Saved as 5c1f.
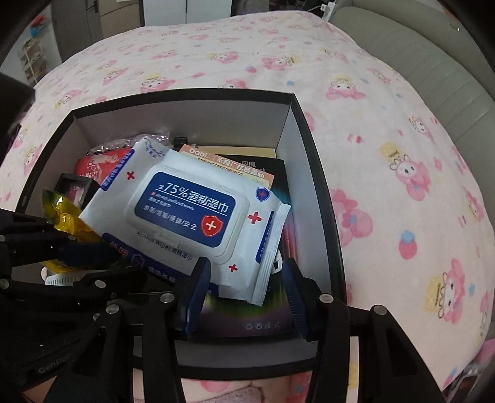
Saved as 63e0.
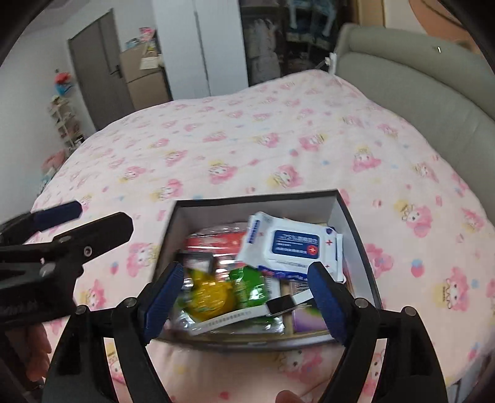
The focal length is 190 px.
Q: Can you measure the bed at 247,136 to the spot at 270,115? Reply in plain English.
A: Somewhere around 20.0 centimeters.
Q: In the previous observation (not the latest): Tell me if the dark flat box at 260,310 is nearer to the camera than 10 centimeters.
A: No.
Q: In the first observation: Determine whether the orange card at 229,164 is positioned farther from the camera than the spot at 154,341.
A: Yes.
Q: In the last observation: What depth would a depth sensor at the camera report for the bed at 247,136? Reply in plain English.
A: Roughly 63.2 centimeters from the viewpoint.
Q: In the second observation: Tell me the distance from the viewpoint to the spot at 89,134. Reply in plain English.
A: 193.1 centimeters, roughly.
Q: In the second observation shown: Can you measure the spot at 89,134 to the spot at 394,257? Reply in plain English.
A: I'd say 328.9 centimeters.
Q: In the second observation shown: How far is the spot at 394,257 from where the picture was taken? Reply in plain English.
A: Maybe 25.1 centimeters.
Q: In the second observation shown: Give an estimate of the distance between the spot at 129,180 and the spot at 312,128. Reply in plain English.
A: I'd say 63.0 centimeters.
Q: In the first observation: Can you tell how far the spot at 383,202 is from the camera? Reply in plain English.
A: I'd say 18.1 centimeters.
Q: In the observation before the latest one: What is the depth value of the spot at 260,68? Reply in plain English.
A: Close to 34.8 centimeters.
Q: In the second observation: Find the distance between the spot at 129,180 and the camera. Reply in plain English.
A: About 53.6 centimeters from the camera.
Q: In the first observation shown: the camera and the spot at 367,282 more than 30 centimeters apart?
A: No.
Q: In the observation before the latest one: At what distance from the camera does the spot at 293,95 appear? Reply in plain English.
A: 17.5 centimeters.
